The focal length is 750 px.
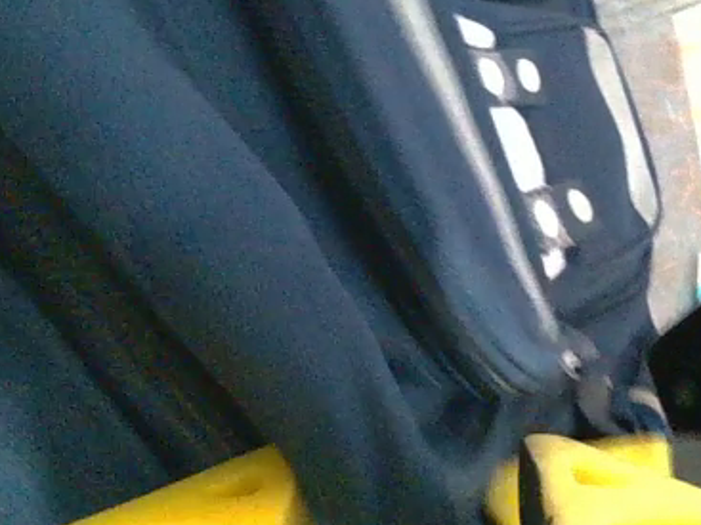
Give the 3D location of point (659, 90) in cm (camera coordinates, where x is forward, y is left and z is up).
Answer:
(60.3, -26.1, 14.4)

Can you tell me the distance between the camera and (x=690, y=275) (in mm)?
568

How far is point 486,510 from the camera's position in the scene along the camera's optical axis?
0.159 m

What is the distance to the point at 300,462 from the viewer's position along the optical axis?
0.084 metres

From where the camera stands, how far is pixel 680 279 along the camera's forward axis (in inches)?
21.74

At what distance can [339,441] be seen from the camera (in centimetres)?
9.2

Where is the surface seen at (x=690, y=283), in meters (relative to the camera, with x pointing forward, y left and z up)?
(0.564, -0.264, -0.017)

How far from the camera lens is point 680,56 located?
0.660 metres

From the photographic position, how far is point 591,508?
0.237 feet

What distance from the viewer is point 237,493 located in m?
0.081

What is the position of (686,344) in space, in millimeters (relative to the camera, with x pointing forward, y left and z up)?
(228, -105, -26)

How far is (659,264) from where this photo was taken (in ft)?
1.738
